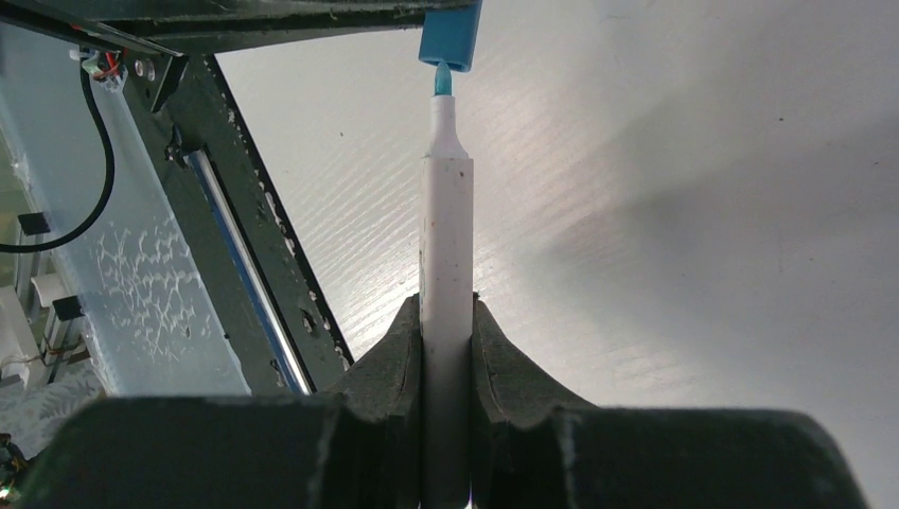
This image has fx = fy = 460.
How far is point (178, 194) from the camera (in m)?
0.318
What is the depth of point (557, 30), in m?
0.137
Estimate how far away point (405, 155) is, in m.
0.186
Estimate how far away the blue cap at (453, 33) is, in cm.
9.5
